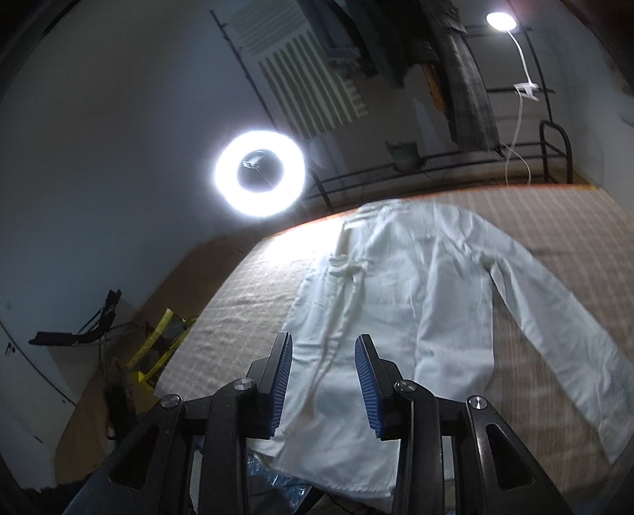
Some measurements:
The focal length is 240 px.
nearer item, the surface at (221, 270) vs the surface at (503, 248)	The surface at (503, 248).
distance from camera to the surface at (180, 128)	1.76 m.
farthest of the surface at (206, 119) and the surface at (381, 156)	The surface at (206, 119).
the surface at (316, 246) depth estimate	0.61 m.
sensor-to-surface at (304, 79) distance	0.87 m.
